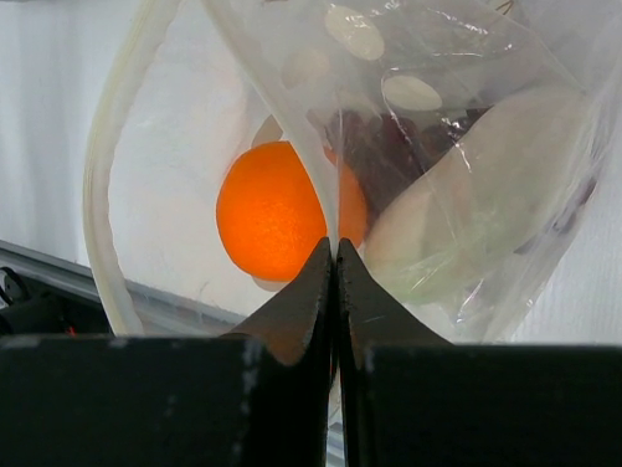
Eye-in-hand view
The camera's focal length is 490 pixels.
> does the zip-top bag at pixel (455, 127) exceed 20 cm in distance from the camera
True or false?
true
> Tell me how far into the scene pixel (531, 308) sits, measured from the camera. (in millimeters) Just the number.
285
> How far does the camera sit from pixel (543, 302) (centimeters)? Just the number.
28.0
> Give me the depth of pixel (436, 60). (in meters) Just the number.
0.280
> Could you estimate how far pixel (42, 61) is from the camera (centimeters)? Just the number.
46.7
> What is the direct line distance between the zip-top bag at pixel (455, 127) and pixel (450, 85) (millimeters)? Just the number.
27
